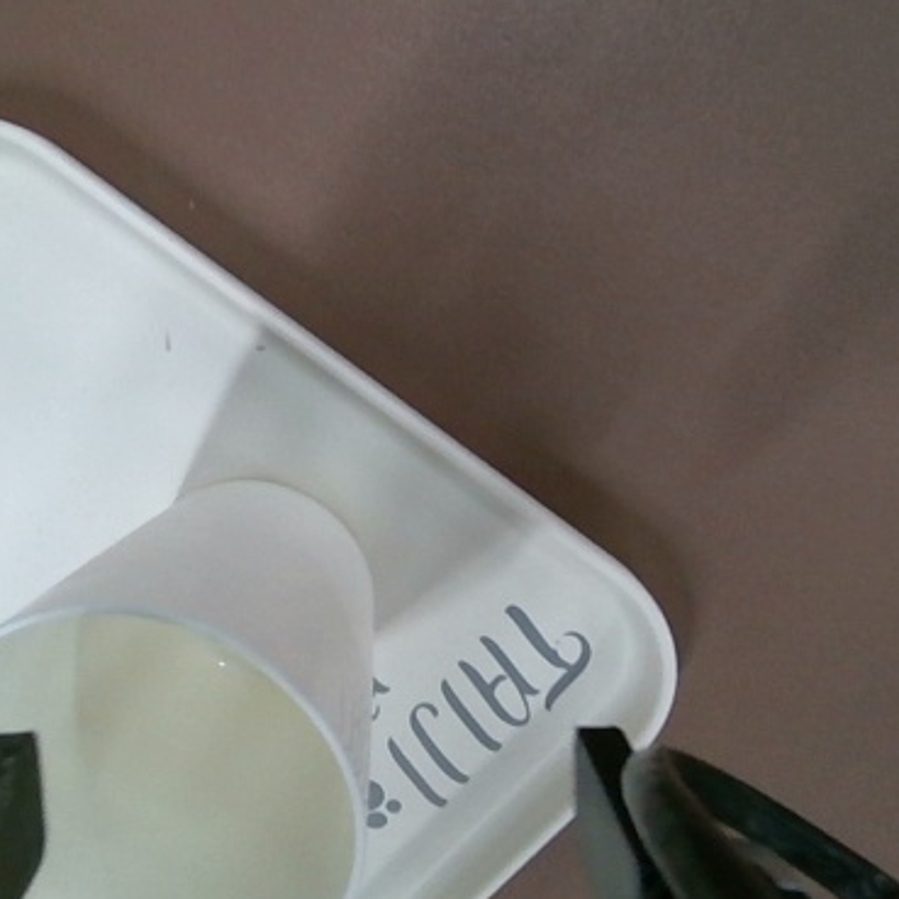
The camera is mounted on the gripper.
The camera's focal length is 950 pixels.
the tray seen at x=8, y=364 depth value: 23 centimeters
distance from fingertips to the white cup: 7 centimeters
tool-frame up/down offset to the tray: Up by 6 centimeters
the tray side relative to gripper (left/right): Left
